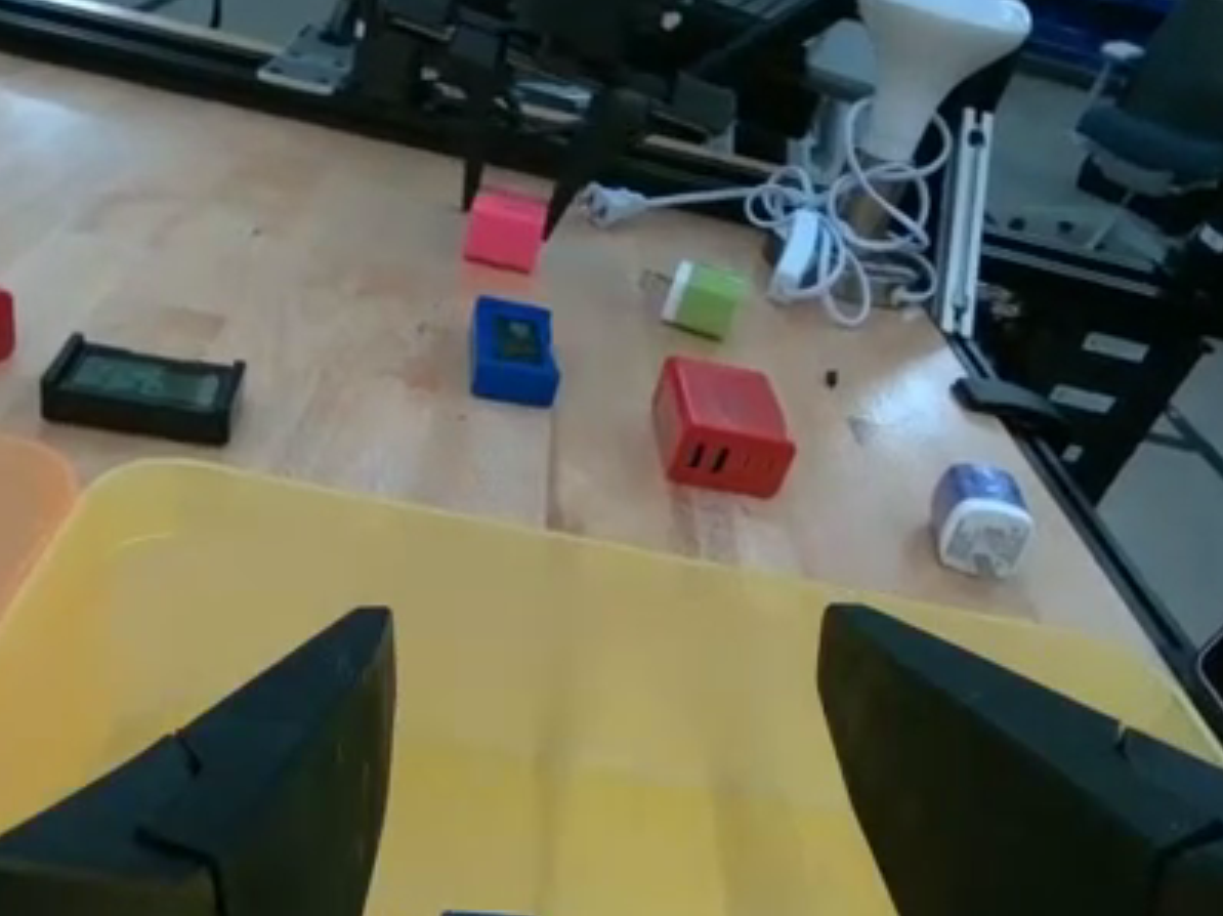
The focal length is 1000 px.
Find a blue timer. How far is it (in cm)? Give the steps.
Location: (514, 367)
Endpoints: (471, 351), (551, 351)
Size in pixels = 551 - 471 = 80 px
True size: about 3.4 cm
Depth = focal length * true size / size in pixels = 1000 * 3.4 / 80 = 42.5 cm
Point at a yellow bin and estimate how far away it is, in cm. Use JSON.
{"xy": [616, 803], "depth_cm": 25.4}
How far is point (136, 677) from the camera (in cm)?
23.7
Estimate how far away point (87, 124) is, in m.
0.564
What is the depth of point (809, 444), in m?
0.436
